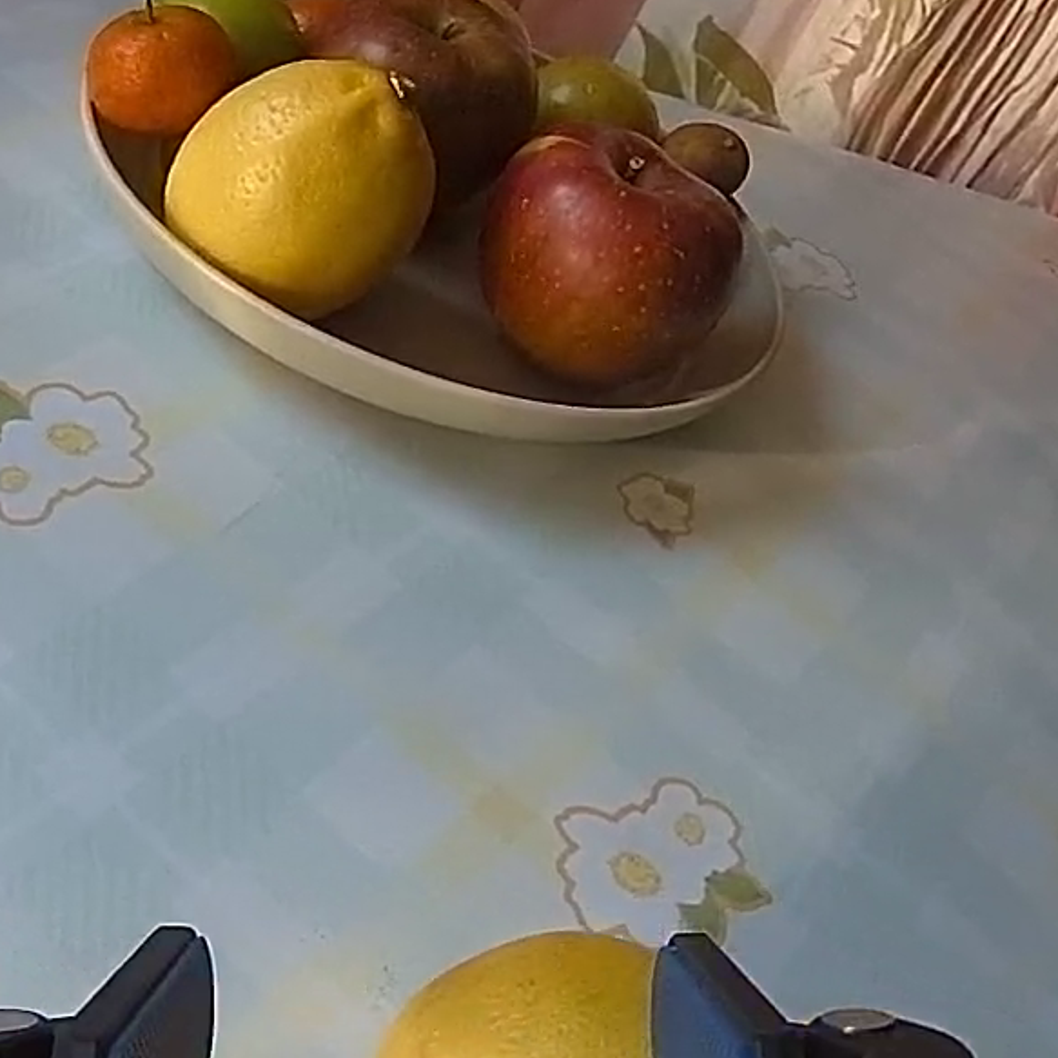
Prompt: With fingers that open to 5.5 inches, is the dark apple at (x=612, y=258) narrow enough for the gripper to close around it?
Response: Yes

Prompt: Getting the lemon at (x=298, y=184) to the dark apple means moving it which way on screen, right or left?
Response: right

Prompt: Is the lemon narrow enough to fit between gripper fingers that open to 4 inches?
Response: Yes

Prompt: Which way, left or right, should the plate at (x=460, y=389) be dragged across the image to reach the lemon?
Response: left

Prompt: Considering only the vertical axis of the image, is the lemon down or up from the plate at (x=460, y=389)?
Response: up

